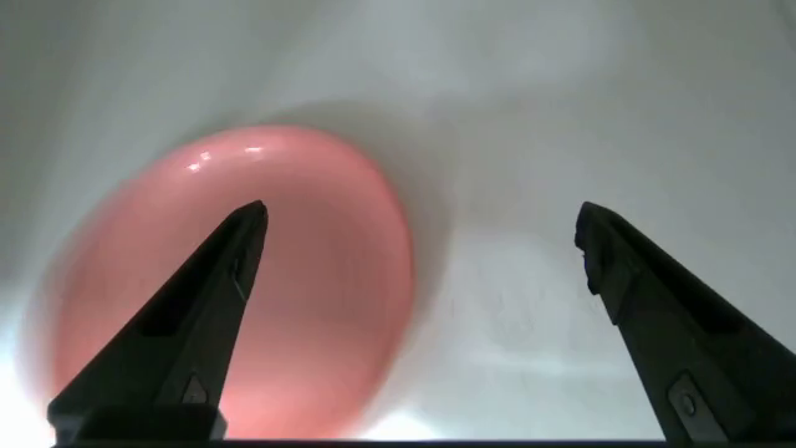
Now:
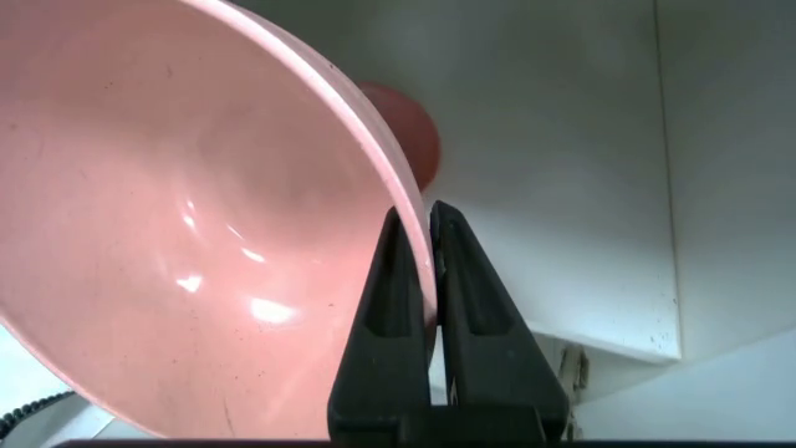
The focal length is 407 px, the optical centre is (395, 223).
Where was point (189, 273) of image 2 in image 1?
out of view
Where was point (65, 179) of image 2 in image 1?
out of view
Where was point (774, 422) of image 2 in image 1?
out of view
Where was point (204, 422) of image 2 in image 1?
out of view
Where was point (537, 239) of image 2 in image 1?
out of view
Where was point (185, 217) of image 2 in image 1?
out of view
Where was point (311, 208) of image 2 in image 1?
out of view
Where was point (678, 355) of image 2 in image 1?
out of view
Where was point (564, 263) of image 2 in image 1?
out of view
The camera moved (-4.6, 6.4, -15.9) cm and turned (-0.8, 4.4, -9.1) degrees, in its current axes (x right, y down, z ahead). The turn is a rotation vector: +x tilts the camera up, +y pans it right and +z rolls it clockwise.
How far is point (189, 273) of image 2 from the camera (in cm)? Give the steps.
In image 1: out of view, so can't triangulate
Depth ≈ 16.2 cm
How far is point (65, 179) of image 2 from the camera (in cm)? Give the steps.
In image 1: out of view, so can't triangulate
Depth ≈ 13.6 cm
